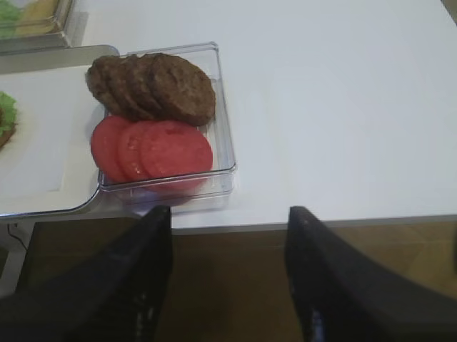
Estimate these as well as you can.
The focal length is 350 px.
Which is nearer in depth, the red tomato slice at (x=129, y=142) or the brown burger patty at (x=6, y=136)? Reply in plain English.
Looks like the red tomato slice.
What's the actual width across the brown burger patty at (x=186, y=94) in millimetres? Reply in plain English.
Approximately 84 mm.
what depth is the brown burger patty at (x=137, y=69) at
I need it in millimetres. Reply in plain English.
387 mm, roughly.
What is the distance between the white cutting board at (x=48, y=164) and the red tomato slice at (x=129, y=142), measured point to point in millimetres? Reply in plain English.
~120 mm
